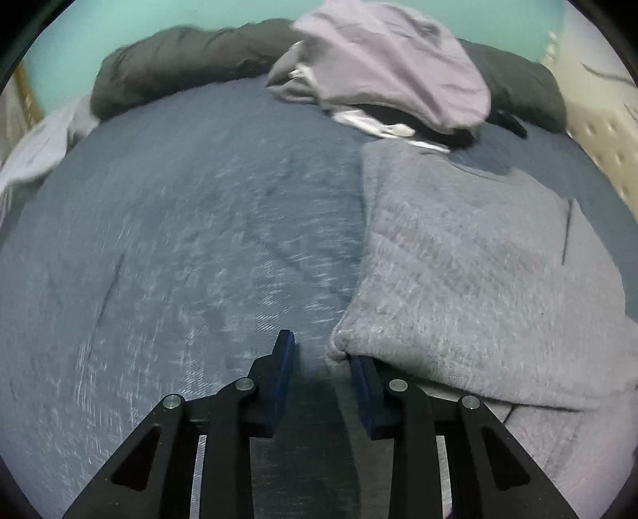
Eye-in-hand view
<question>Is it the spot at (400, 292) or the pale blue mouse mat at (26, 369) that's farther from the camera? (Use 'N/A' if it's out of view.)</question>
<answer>N/A</answer>
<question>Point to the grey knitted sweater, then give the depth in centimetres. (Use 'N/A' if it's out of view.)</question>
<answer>(470, 271), 15.6 cm</answer>
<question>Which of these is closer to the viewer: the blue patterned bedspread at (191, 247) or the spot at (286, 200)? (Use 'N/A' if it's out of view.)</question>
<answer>blue patterned bedspread at (191, 247)</answer>
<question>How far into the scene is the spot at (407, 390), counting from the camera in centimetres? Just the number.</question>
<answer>7.4</answer>
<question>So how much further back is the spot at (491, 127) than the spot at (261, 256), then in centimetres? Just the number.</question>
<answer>24.1</answer>
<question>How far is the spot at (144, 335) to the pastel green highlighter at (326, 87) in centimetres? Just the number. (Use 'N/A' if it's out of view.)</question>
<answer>N/A</answer>
